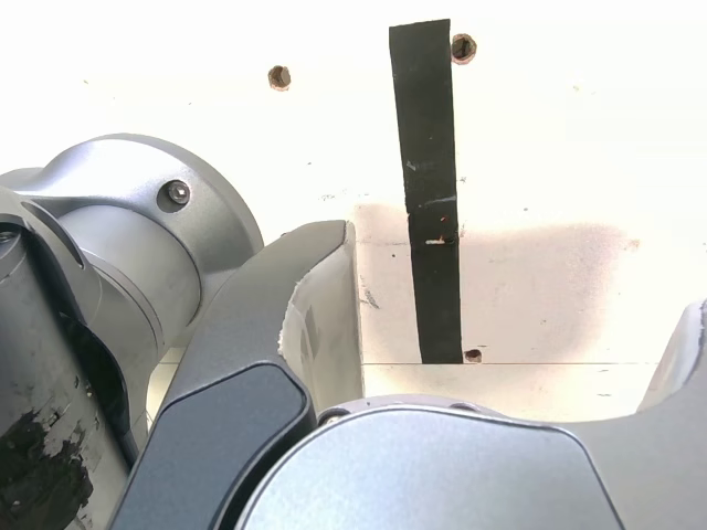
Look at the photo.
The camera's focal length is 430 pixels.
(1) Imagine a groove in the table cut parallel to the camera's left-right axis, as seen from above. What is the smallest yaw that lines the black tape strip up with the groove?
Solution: 81°.
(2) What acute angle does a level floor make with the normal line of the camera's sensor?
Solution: 58°.
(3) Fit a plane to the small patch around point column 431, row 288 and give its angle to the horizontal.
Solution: 1°.
